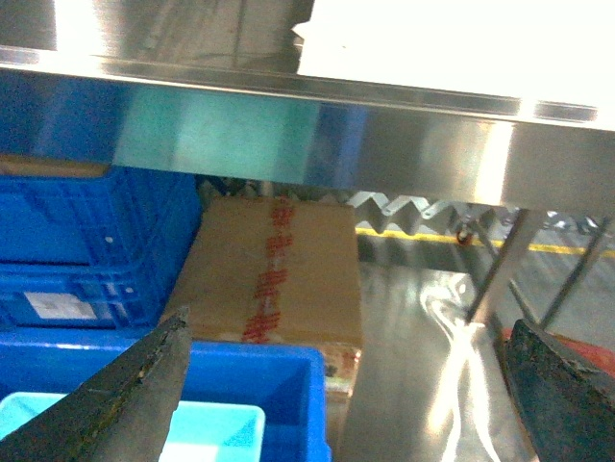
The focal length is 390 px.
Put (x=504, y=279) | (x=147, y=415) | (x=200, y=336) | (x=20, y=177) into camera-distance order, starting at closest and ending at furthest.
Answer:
1. (x=147, y=415)
2. (x=20, y=177)
3. (x=200, y=336)
4. (x=504, y=279)

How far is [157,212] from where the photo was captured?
0.67 m

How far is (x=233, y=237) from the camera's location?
0.88 meters

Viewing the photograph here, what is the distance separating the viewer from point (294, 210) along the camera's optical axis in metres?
0.96

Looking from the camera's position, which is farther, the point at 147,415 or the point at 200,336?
the point at 200,336

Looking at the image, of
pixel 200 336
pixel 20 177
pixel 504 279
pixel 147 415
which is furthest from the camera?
pixel 504 279

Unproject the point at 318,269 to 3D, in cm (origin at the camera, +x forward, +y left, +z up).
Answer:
(82.0, -1.1, -6.4)

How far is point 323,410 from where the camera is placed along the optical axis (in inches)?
16.46

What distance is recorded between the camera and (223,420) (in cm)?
49.0

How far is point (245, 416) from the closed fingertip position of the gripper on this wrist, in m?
0.44

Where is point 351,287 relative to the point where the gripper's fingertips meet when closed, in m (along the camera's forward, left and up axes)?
(0.685, -0.068, -0.076)

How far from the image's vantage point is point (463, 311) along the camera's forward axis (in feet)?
3.21

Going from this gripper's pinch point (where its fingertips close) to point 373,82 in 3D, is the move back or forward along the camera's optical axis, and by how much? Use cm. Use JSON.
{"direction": "forward", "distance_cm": 15.8}

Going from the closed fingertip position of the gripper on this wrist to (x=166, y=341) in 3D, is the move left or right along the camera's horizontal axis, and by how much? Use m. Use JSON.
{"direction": "left", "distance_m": 0.041}

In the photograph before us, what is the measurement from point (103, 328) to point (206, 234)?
0.29 m

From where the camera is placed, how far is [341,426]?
2.401 ft

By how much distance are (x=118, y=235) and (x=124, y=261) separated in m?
0.05

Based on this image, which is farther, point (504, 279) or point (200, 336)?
point (504, 279)

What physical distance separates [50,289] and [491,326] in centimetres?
92.7

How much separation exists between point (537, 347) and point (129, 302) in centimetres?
67.9

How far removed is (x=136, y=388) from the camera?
0.243 ft

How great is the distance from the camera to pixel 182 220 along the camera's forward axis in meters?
0.81

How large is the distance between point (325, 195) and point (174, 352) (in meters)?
0.95

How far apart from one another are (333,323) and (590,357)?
66.6cm

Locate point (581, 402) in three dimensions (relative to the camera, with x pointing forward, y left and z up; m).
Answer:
(0.074, -0.052, -0.032)

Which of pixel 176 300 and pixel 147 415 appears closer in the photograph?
pixel 147 415

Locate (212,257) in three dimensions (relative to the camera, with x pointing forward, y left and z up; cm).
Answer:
(82.8, 21.5, -4.0)
